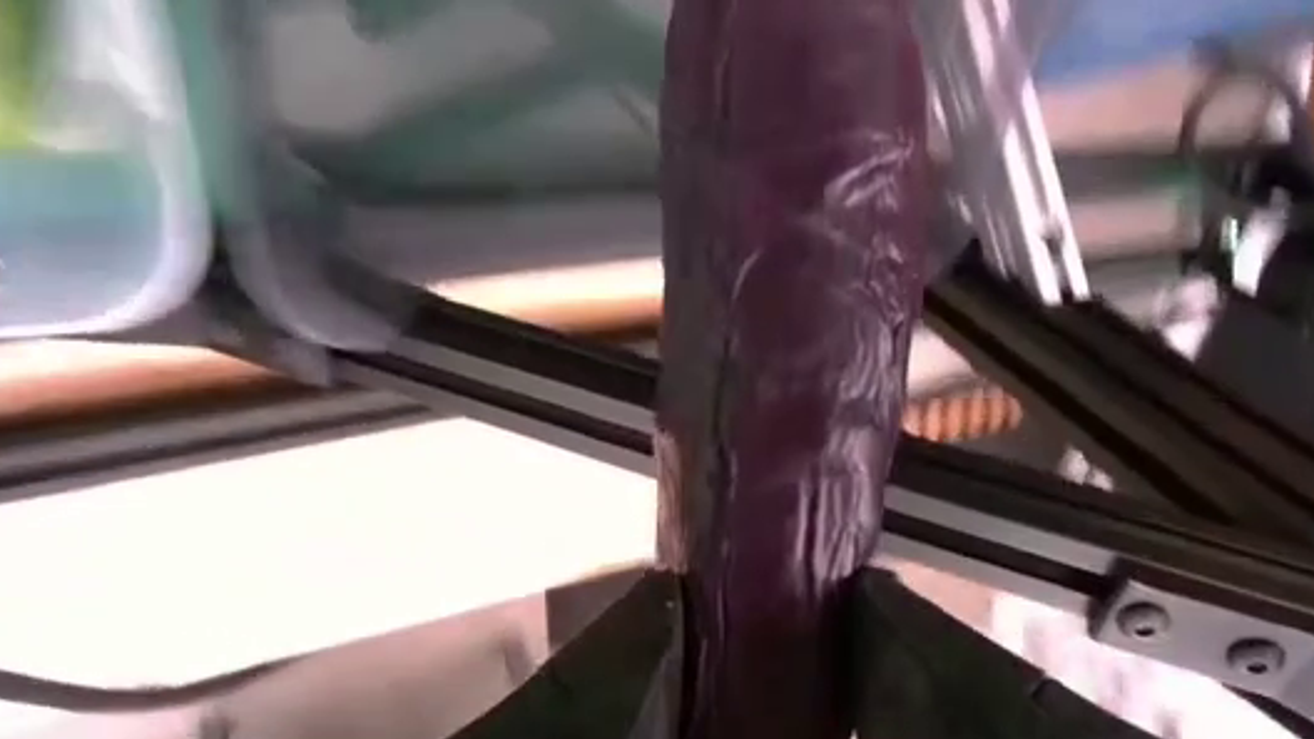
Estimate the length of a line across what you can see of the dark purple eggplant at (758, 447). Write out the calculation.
True span: about 2.8 cm
Edges: (658, 445), (891, 450)
Apparent span = sqrt((891 - 658)^2 + (450 - 445)^2) = 233 px
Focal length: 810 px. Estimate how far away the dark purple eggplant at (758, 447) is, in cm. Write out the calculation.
Distance = focal length * true span / apparent span = 810 * 2.8 / 233 = 9.7 cm
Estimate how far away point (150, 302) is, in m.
0.172
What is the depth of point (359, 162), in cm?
23.3
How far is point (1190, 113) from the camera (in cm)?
38.4
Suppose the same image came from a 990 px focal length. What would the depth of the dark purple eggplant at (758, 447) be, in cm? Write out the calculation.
Distance = focal length * true span / apparent span = 990 * 2.8 / 233 = 11.9 cm
